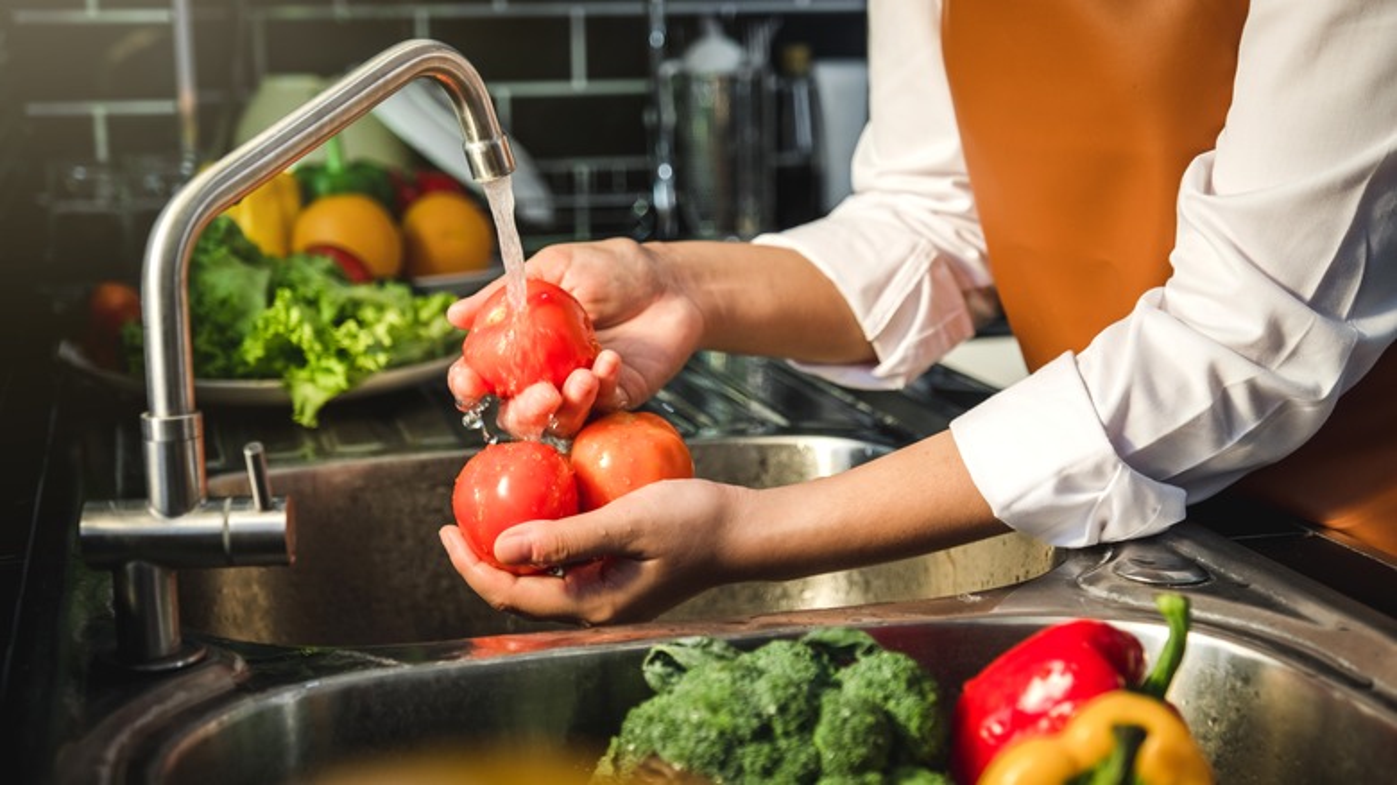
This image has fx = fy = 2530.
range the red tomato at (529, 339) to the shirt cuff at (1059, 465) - 0.30 m
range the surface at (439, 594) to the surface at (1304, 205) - 0.60 m
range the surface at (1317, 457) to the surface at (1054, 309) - 0.20 m
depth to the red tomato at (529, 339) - 1.41 m
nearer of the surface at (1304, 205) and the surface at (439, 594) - the surface at (1304, 205)
